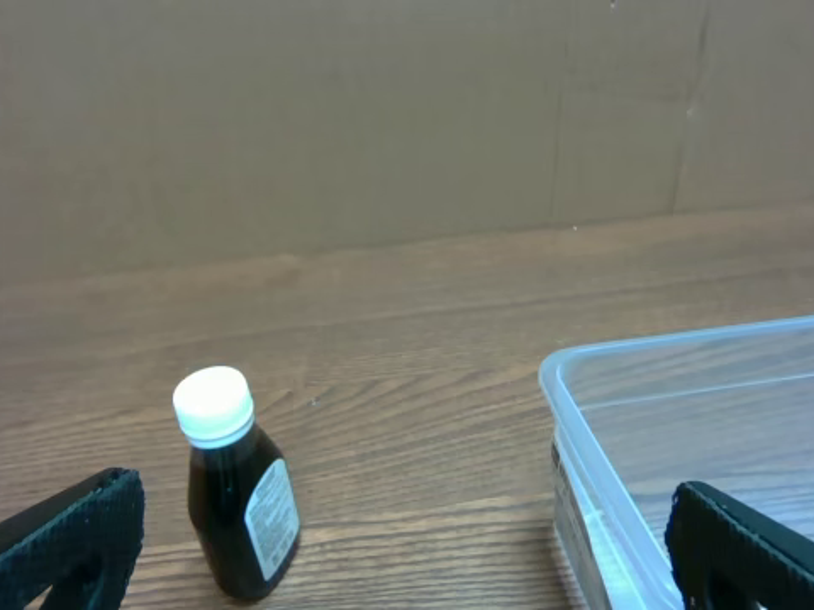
> Where the container at pixel (784, 409) is the reference, is the dark bottle right or left of it in the photo?
A) left
B) right
A
> Is the container at pixel (784, 409) down or up from the dark bottle as it appears in the image?
A) up
B) down
A
